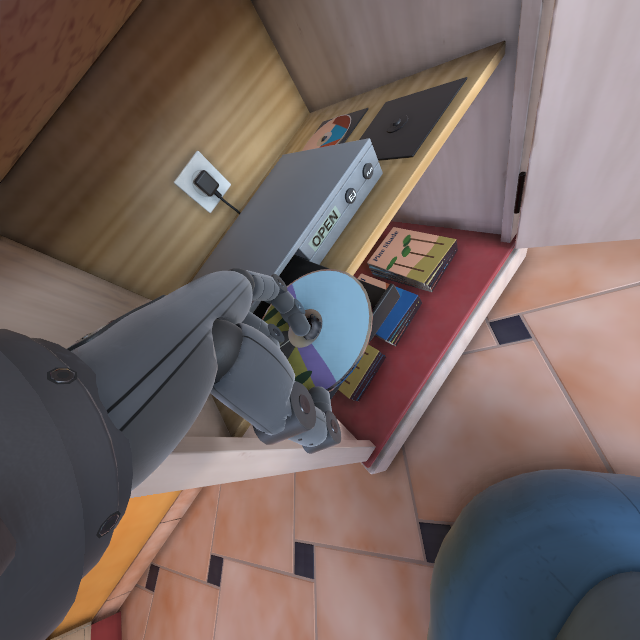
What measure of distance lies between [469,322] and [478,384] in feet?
0.527

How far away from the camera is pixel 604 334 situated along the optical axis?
1.546 feet

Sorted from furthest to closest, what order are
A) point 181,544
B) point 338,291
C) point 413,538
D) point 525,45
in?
point 181,544 > point 413,538 > point 525,45 > point 338,291

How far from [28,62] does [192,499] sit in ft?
3.901

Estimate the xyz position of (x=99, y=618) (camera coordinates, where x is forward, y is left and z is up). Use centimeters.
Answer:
(82.9, 81.5, -110.3)

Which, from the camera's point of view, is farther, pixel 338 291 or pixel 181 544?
pixel 181 544

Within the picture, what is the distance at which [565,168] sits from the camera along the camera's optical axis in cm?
34.8

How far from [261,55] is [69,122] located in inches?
15.11

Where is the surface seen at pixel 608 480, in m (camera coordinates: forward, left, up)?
(0.321, -0.413, -0.230)

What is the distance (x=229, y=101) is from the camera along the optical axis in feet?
1.536

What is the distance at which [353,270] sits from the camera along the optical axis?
282 mm

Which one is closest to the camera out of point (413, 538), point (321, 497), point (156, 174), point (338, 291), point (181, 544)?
point (338, 291)

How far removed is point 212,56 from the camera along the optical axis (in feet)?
1.400

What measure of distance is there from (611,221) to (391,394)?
51.1 cm

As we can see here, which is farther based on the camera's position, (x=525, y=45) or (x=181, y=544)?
(x=181, y=544)

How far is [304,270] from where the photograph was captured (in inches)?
10.97

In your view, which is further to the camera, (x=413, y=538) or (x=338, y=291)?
(x=413, y=538)

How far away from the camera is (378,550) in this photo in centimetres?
52.6

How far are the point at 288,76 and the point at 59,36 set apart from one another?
1.418 ft

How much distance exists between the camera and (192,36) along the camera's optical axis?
401 mm

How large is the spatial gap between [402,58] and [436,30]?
0.200ft

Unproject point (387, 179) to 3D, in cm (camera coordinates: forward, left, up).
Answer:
(30.3, -9.1, 19.0)

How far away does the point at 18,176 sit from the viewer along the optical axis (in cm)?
34.8
